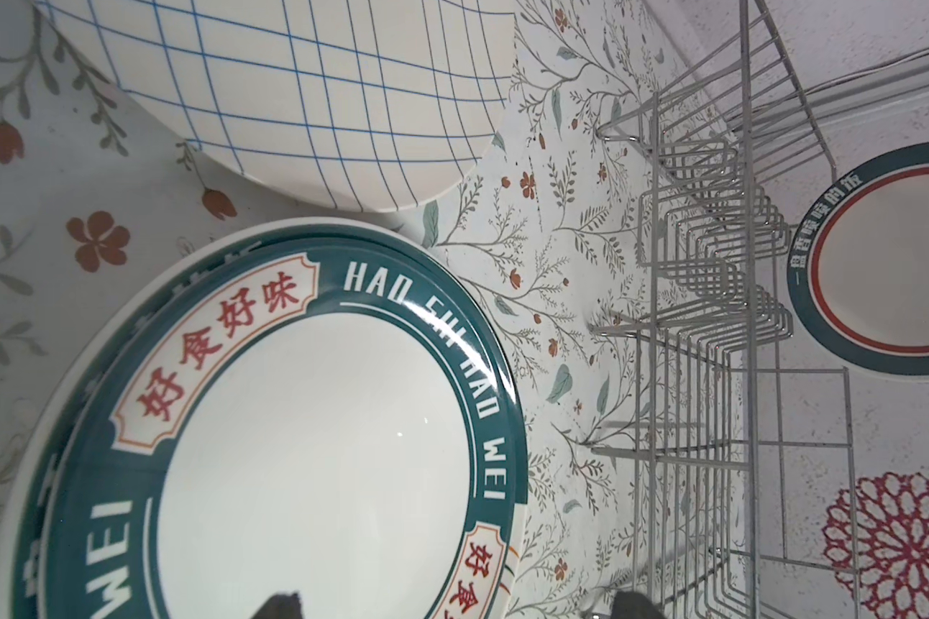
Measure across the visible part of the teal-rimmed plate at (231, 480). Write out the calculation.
Actual size: about 19.0 cm
Opposite edges: (15, 497), (525, 497)
Apparent size = 525 - 15 = 510 px
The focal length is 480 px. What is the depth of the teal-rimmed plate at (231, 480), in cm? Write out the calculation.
Depth = focal length * actual size / apparent size = 480 * 19.0 / 510 = 17.9 cm
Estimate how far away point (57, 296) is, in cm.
13.9
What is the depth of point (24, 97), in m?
0.135
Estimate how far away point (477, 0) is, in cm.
27.0
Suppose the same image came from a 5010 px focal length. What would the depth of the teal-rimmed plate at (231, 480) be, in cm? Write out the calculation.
Depth = focal length * actual size / apparent size = 5010 * 19.0 / 510 = 186.6 cm
